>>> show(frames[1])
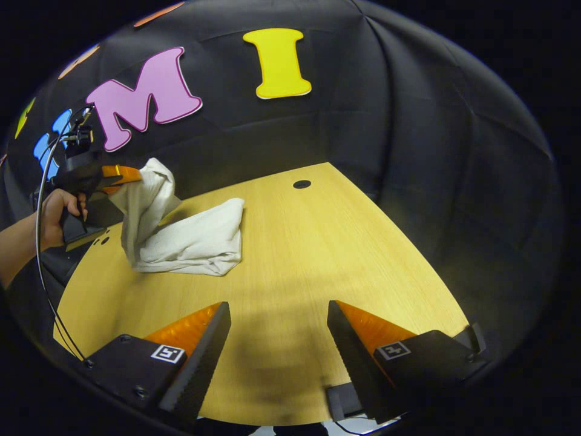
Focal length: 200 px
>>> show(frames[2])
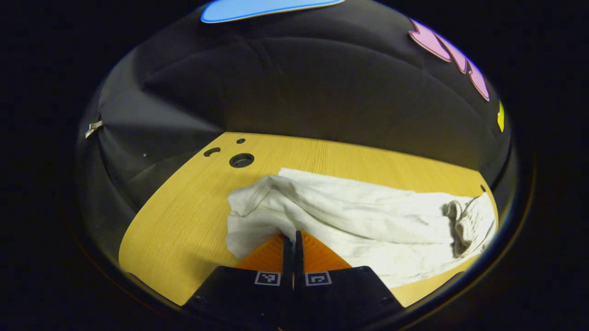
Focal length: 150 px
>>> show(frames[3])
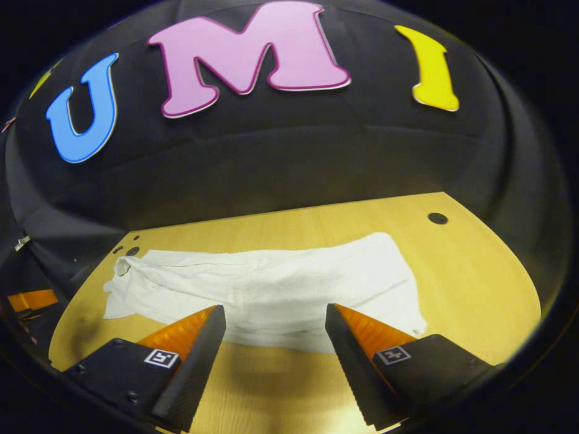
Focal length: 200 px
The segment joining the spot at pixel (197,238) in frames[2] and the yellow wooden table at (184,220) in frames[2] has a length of 0.044 m.
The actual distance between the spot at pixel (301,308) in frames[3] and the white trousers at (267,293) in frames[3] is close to 0.058 m.
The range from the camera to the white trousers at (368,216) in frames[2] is 0.152 m.
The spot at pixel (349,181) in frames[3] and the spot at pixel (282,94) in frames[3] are 0.275 m apart.
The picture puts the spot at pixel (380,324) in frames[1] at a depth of 0.097 m.
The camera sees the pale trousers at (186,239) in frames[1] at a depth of 0.397 m.
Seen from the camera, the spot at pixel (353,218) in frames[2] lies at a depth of 0.152 m.
